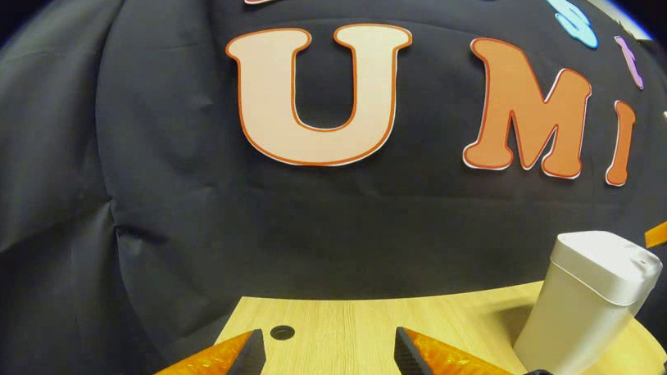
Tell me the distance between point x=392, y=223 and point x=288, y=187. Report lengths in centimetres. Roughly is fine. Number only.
23
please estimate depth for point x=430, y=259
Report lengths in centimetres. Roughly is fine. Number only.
56
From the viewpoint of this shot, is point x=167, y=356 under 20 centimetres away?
No
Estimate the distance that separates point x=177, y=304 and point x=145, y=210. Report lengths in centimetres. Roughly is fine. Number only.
27
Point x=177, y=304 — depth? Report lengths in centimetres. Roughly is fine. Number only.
48
